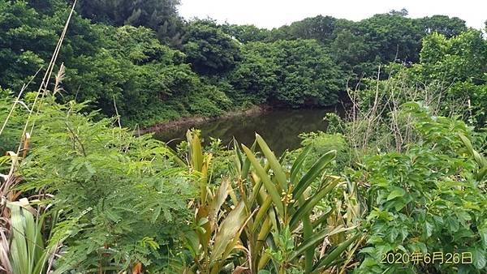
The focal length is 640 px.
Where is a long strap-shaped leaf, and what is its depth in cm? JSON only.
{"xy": [265, 181], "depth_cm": 358.5}
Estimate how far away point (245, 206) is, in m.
3.611
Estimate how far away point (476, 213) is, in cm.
353.6
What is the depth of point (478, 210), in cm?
353.7
